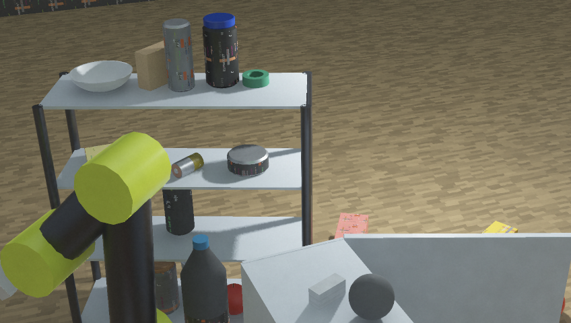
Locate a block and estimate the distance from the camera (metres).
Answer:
[326,291], 1.139 metres

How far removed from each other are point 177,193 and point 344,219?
0.483m

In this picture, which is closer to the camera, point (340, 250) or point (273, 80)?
point (340, 250)

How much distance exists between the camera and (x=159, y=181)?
1244 mm

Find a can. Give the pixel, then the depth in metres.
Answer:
[178, 54], 1.458 metres

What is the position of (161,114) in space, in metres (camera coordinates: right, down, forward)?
(-0.432, -0.163, 2.687)

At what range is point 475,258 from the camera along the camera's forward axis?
1.325 m

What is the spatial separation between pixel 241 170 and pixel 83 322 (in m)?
0.516

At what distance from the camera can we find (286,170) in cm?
157.2

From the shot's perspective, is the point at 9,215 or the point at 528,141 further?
the point at 528,141

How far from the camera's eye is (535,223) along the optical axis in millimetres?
2029

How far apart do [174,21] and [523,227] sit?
109.1cm

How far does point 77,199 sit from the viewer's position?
1232mm

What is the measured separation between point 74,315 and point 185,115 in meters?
1.127

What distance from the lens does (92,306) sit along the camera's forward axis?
174.6 cm

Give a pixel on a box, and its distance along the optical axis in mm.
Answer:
(151, 66), 1490 mm

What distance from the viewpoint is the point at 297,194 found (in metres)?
2.182

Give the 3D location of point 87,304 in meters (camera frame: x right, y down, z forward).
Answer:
(-0.450, 0.326, 1.753)

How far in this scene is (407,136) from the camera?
2.496 m
